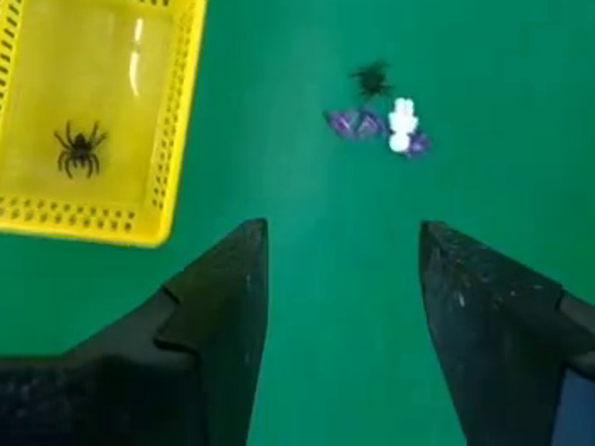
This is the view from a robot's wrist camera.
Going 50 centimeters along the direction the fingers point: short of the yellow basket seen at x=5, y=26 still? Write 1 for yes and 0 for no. 0
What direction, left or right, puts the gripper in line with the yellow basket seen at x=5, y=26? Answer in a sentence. Relative to the end effector, the yellow basket seen at x=5, y=26 falls on the left.
